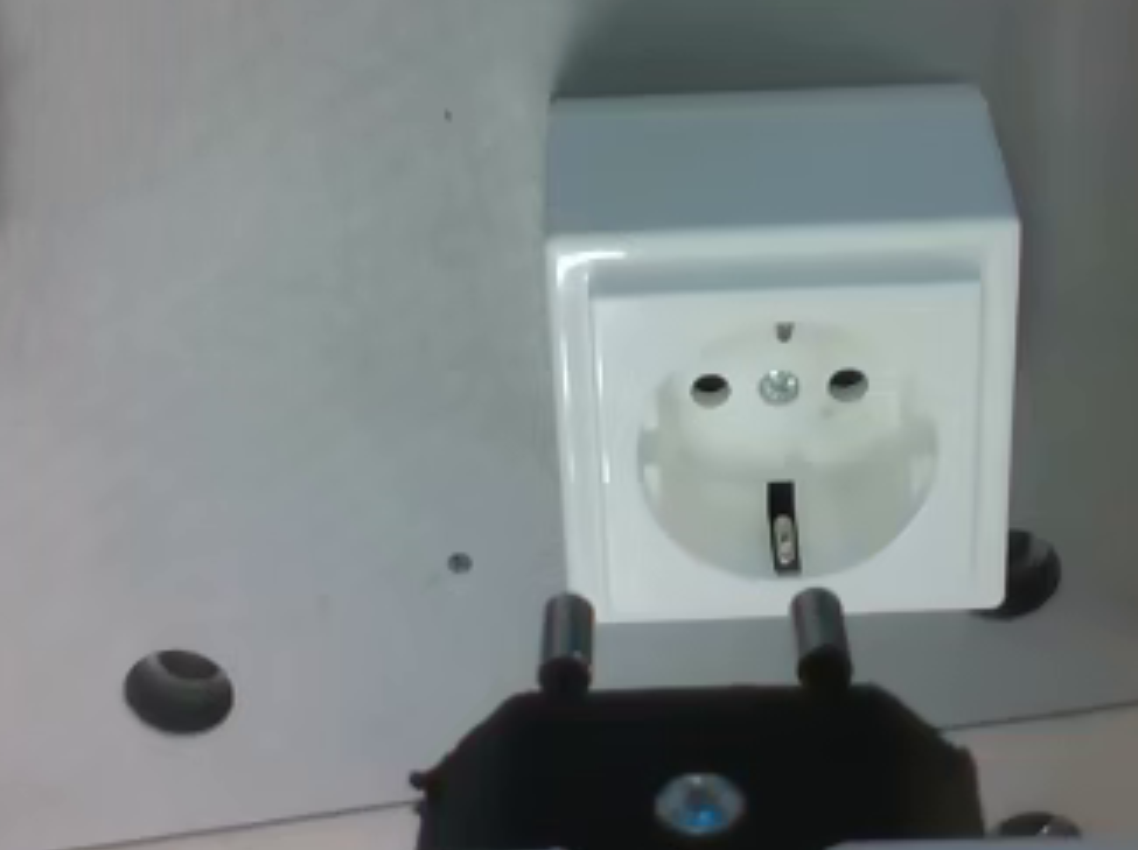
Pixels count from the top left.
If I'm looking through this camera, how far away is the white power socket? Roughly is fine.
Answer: 276 millimeters
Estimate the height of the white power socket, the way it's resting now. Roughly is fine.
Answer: 48 millimeters
